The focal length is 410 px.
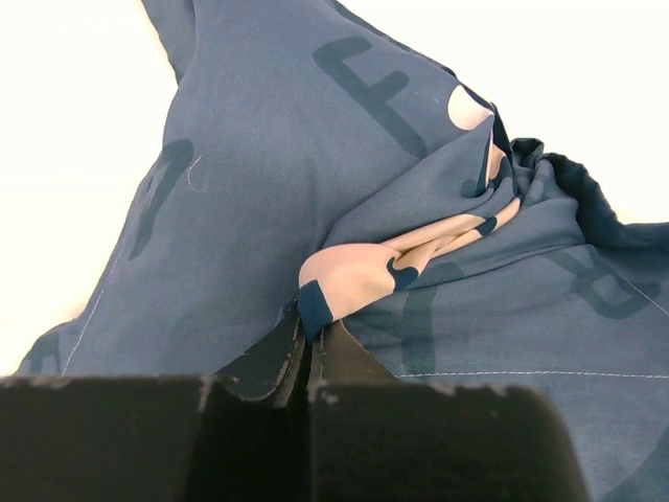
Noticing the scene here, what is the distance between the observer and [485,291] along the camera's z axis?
0.774 ft

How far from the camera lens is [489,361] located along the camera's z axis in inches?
8.84

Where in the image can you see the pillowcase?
(355, 272)

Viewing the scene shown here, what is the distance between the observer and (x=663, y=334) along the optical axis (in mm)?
241

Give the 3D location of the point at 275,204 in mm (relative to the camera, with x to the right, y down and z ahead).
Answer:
(-30, -27, 220)

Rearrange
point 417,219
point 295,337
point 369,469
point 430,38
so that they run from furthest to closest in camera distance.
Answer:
1. point 430,38
2. point 417,219
3. point 295,337
4. point 369,469

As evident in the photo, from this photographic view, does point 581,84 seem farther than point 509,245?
Yes

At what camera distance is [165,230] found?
0.224 m

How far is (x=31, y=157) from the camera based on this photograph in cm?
26.0

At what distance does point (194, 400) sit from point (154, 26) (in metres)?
0.299

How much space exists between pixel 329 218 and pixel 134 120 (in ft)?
0.509

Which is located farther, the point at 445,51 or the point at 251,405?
the point at 445,51

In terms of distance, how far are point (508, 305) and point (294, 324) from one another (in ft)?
0.556

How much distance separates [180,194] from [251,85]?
0.242ft

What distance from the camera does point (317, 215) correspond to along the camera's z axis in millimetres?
221

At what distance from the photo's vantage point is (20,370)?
26.4 cm

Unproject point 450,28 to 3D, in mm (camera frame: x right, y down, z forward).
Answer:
(89, -172, 309)

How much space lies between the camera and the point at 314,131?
8.84 inches
